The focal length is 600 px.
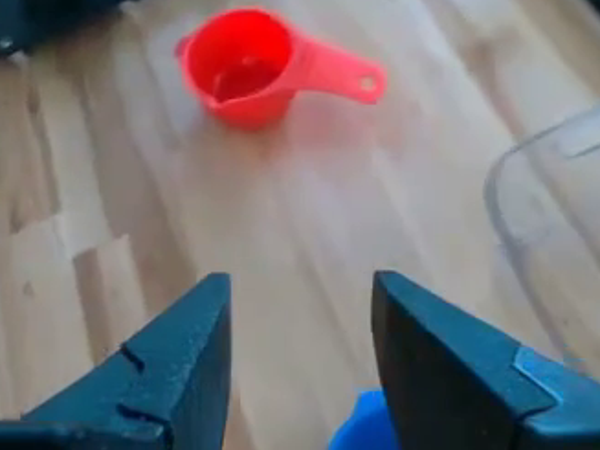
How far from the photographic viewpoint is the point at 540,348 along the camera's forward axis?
34.8 centimetres

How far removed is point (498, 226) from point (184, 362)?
1.103 feet

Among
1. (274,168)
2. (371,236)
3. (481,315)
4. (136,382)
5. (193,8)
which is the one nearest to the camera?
(136,382)

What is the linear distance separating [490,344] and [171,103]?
1.360ft

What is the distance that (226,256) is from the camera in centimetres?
40.2

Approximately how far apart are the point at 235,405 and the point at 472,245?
0.571 ft

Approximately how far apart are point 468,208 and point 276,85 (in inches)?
5.76

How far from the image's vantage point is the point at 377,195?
0.399 meters

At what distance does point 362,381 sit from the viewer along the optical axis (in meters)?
0.356

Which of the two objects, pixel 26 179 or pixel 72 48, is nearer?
pixel 26 179

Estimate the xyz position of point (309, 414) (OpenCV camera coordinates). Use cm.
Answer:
(0.5, 11.0, 35.5)

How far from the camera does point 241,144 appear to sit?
17.03 inches

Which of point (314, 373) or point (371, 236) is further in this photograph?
point (371, 236)

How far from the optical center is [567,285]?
35.7cm

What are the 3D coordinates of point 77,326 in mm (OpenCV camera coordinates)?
(-153, 69, 400)

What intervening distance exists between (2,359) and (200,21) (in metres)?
0.303

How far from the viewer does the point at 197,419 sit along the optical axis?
0.229 ft

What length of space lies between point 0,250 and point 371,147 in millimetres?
286

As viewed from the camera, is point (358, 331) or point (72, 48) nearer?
point (358, 331)

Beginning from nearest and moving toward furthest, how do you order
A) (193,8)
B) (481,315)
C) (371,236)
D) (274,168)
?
1. (481,315)
2. (371,236)
3. (274,168)
4. (193,8)

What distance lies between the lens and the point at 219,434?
0.090m

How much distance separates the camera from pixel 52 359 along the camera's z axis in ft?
1.297

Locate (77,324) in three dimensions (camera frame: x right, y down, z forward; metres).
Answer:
(-0.153, 0.068, 0.401)
